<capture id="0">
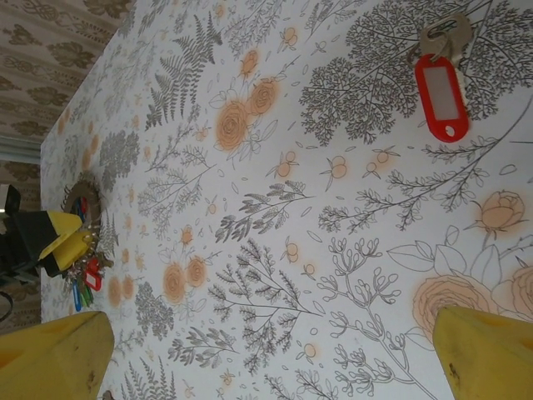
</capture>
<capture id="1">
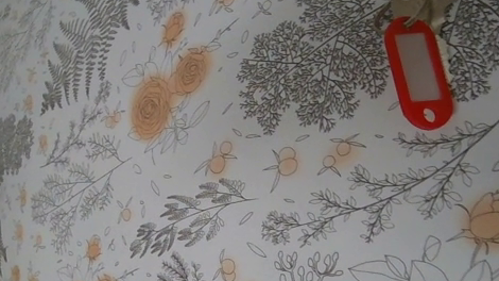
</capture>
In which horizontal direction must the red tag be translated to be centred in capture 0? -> Left.
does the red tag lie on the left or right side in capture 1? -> Right.
